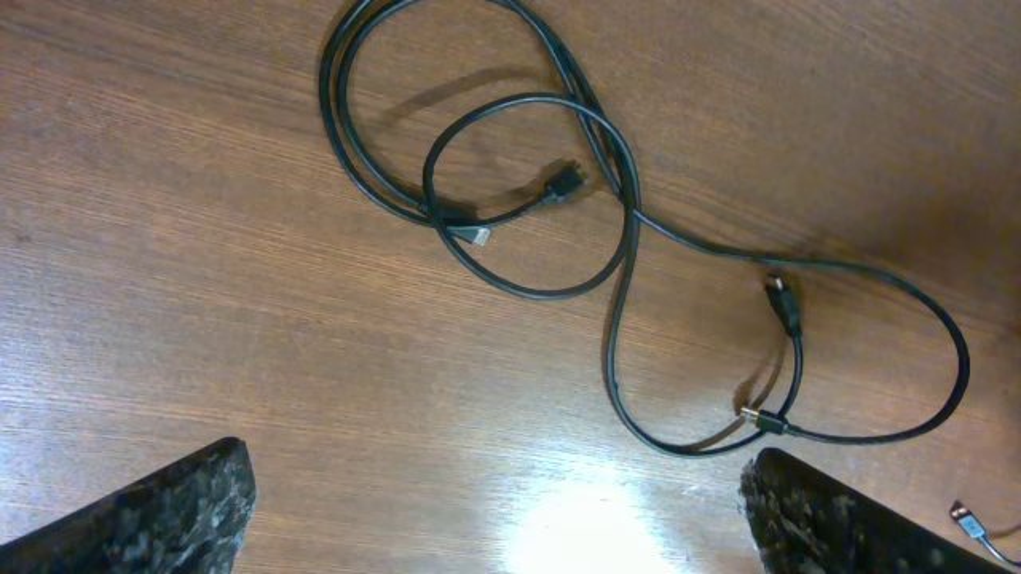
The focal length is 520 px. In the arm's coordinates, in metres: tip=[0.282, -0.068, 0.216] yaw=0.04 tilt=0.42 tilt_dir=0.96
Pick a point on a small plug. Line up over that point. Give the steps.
Small plug: at (777, 292)
Going straight down, the gripper lands at: (411, 295)
Gap right in the image ≈ 0.262 m
Gap up in the image ≈ -0.002 m
Image right, in the arm's axes = (cos(yaw), sin(yaw)) = (cos(0.04), sin(0.04)) = (0.999, 0.040)
Image up, in the arm's axes = (-sin(yaw), cos(yaw)) = (-0.040, 0.999)
Move = gap right * image right + gap up * image up = 0.262 * (0.999, 0.040) + (-0.002) * (-0.040, 0.999) = (0.262, 0.008) m
Goal = tip + move = (0.282, -0.068) + (0.262, 0.008) = (0.544, -0.060) m
Length of the move = sqrt(0.262^2 + 0.008^2) = 0.262 m
Lined up already (within 0.02 m)? 0.262 >= 0.02, so no
